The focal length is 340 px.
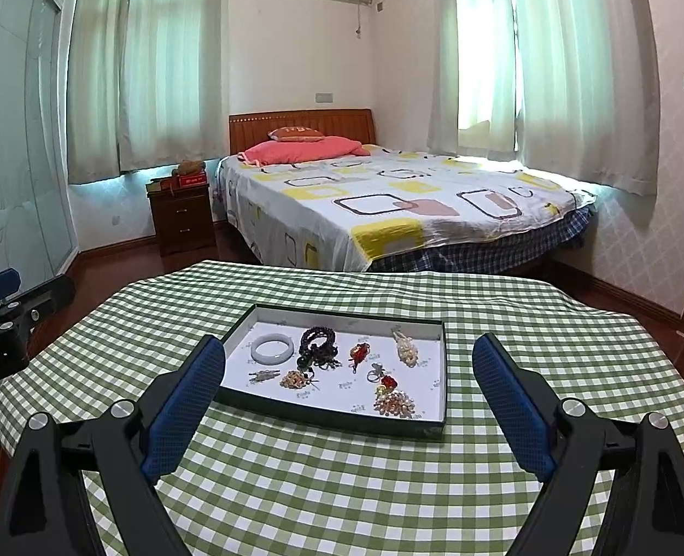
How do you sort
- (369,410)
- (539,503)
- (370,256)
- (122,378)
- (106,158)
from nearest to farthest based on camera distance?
(539,503)
(369,410)
(122,378)
(370,256)
(106,158)

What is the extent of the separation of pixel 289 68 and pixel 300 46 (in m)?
0.25

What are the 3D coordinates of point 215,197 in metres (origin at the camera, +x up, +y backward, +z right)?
(0.634, -2.519, -1.023)

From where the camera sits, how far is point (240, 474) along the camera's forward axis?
32.0cm

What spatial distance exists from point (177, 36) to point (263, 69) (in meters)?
0.81

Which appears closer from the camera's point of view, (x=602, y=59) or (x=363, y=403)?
(x=363, y=403)

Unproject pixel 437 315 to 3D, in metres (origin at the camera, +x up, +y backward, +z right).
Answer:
(-0.069, -0.591, 0.171)

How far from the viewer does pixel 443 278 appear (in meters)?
0.75

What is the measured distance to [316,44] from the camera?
2505mm

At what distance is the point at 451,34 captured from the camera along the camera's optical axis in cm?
176.0

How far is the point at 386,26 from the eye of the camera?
2404 millimetres

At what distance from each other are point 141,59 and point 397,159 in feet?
6.86

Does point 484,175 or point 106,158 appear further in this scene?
point 106,158

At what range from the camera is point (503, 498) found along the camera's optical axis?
267 millimetres

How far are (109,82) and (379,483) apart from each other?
2.78 meters

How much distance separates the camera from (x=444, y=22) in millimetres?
1741

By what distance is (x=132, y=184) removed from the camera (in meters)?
2.22

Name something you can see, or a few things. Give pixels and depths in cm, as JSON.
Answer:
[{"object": "tray", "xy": [336, 423], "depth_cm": 37.7}, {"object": "checked cloth", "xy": [350, 497], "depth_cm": 29.5}]
